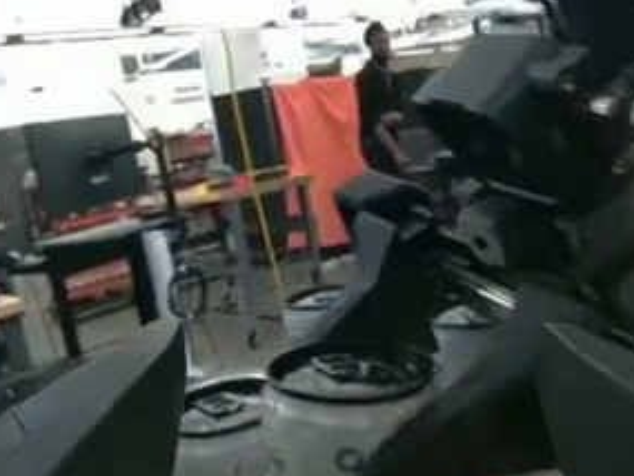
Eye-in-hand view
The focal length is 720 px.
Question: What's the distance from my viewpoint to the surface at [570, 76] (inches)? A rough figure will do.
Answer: ~8 inches

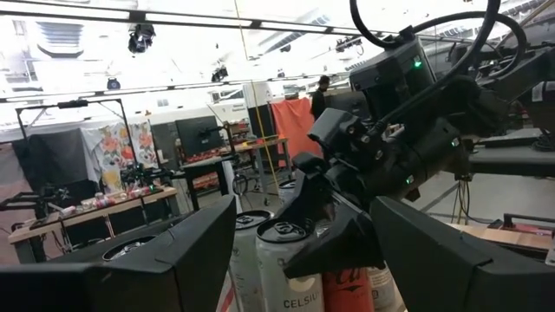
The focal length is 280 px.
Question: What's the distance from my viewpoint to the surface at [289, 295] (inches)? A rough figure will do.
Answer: ~9 inches

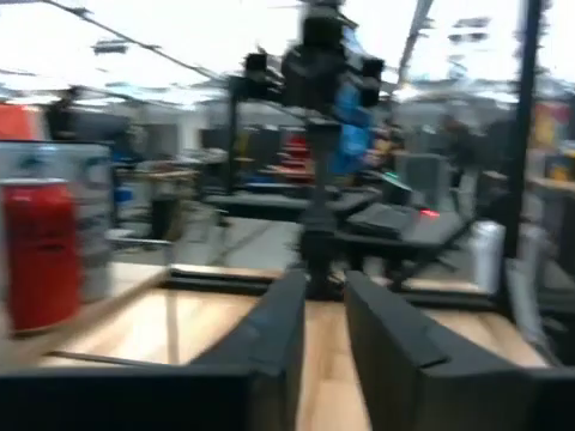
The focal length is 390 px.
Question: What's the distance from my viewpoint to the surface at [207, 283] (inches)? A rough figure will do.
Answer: ~33 inches

